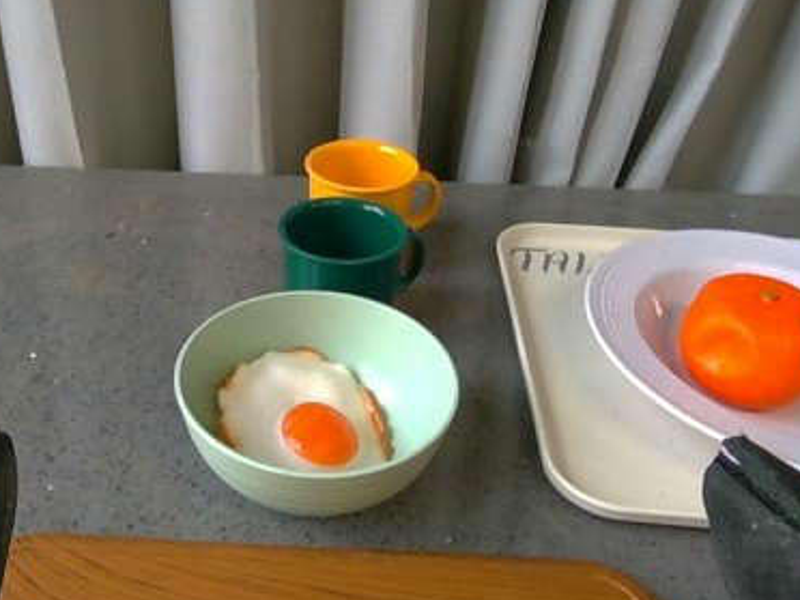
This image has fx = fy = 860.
[request] what sideways move puts the gripper in line with the orange seen at (753, 332)? A rough figure will do.
[reply] Should be 0.23 metres right.
[request] Forward gap along the approach axis between gripper tips and the orange seen at (753, 332)? A rough figure will do.
[reply] Looks like 0.27 metres.
